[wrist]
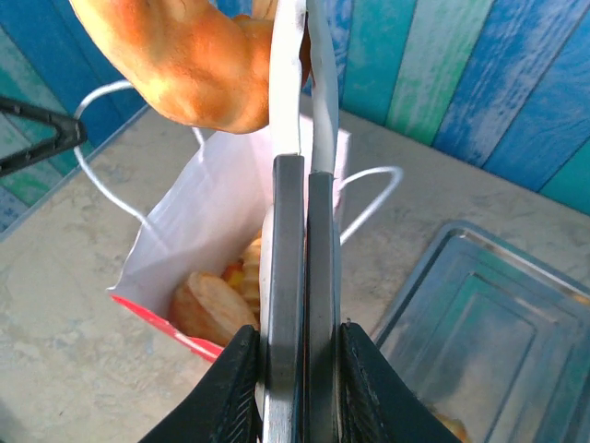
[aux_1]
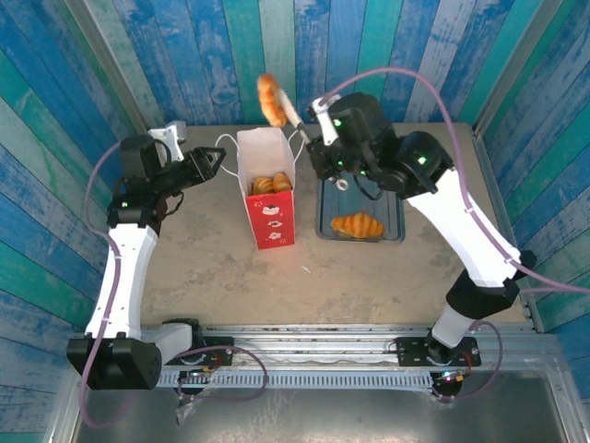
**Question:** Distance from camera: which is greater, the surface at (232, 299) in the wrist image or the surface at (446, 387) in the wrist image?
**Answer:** surface at (446, 387) in the wrist image

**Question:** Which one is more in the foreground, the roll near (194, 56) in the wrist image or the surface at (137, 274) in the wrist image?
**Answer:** roll near (194, 56) in the wrist image

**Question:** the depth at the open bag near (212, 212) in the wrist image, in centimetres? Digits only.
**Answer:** 36.3

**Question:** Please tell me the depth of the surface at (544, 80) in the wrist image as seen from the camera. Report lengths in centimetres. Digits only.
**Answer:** 47.2

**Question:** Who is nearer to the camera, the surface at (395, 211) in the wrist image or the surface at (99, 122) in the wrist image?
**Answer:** surface at (395, 211) in the wrist image

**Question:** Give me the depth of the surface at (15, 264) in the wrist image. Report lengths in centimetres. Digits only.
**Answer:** 56.4

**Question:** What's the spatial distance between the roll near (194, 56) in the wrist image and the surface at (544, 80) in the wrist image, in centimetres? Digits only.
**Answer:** 53.6

